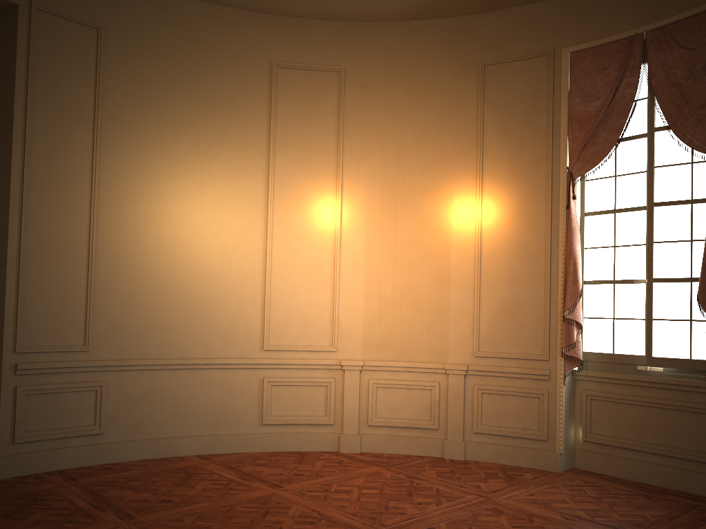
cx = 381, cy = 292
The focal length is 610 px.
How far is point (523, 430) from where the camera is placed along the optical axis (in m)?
5.52

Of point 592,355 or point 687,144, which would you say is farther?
point 592,355

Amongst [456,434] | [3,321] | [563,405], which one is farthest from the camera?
[456,434]

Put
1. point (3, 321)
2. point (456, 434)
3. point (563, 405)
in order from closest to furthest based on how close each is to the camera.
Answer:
point (3, 321)
point (563, 405)
point (456, 434)

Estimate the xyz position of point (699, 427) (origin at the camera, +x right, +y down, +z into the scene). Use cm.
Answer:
(249, 106, 479)

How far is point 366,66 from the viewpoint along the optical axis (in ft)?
19.9

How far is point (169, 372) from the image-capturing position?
18.3 ft

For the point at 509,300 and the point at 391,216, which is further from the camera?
the point at 391,216

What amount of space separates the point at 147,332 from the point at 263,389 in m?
1.19

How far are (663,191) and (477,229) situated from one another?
1.62 m

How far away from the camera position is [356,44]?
6.09 metres

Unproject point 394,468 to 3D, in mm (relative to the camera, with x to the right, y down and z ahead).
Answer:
(111, 1534, 5325)

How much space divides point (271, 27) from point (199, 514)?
4522mm

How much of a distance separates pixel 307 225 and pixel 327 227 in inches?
7.7

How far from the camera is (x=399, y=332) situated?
5954 millimetres

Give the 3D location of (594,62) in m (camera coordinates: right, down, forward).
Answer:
(1.84, -1.99, 5.27)

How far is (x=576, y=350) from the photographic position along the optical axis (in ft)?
17.5

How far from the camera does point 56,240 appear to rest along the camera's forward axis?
5038 mm

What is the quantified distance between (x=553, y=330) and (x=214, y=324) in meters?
3.12

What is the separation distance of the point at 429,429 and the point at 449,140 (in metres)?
2.80

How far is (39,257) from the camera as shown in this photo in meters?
4.95

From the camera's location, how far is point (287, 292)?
595 centimetres
